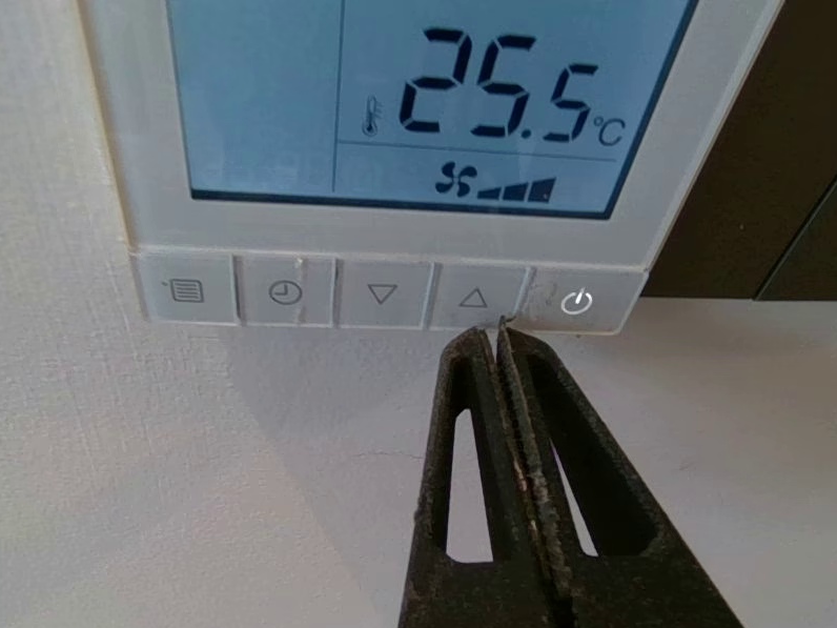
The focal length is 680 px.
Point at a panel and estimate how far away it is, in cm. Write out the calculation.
Location: (393, 225)
Edges: (114, 167), (700, 167)
Apparent span = 700 − 114 = 586 px
Physical span ≈ 7.8 cm
Distance = focal length × physical span ÷ apparent span = 680 × 7.8 ÷ 586 = 9.1 cm
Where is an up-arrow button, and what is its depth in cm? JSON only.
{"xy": [472, 299], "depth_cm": 10.7}
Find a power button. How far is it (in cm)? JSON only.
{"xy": [578, 302], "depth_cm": 10.9}
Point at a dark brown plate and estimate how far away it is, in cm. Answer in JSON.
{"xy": [835, 148], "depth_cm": 10.4}
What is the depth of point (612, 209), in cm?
9.7
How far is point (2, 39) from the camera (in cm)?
9.2
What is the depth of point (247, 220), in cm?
9.3
